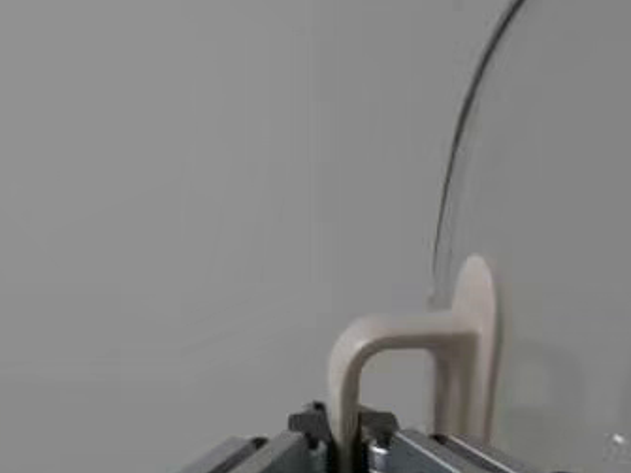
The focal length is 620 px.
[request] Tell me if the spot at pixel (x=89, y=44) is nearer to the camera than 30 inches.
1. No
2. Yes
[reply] 2.
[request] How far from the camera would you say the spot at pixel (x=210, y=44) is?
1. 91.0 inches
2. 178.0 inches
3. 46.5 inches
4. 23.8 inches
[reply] 4.
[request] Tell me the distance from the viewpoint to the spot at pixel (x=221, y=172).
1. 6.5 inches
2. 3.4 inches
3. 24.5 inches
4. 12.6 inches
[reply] 3.
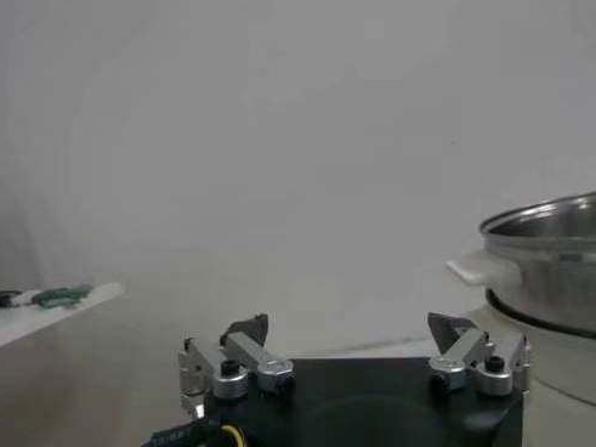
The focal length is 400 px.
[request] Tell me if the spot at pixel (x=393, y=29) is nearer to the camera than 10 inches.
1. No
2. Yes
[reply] 1.
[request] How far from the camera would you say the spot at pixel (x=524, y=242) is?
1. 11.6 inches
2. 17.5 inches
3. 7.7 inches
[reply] 1.
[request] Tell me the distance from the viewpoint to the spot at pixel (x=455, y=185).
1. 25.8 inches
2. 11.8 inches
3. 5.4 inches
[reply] 1.
